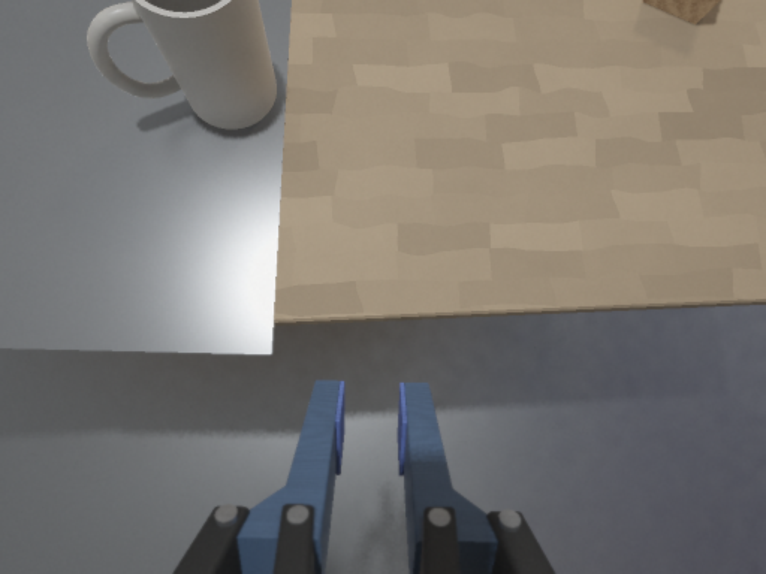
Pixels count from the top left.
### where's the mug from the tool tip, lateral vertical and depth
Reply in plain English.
Move the gripper 3.9 inches to the left, 4.1 inches up and 6.9 inches forward.

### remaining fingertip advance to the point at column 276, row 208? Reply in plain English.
About 8.4 inches, forward only.

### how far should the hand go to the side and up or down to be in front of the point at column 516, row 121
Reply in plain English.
Correction is 4.3 inches to the right and 2.3 inches up.

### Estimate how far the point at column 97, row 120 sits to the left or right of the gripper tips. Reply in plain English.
Should be 7.9 inches to the left.

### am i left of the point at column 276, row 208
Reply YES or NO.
NO

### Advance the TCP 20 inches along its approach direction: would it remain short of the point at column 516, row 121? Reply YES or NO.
NO

